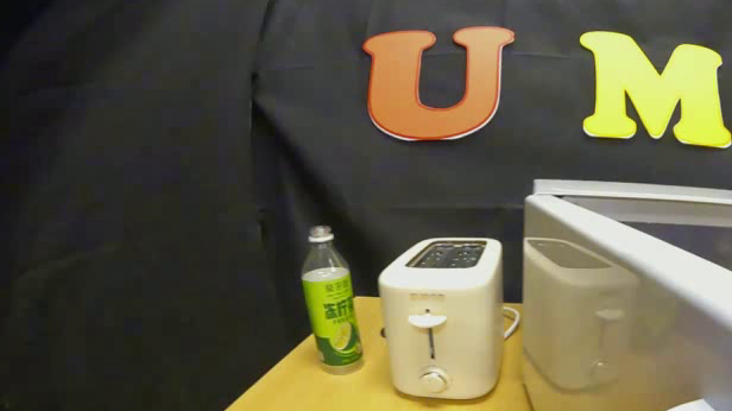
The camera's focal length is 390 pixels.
- nearer of pixel (382, 254) and pixel (693, 277): pixel (693, 277)
- pixel (370, 196) depth value (millimetres): 759
- line length pixel (711, 293) to pixel (693, 277) (millimetres): 17
- distance from pixel (417, 26) to pixel (661, 17) (millimetres): 539
- depth at pixel (661, 17) (millimetres): 571
- distance pixel (382, 254) to pixel (370, 196) (millimetres): 133
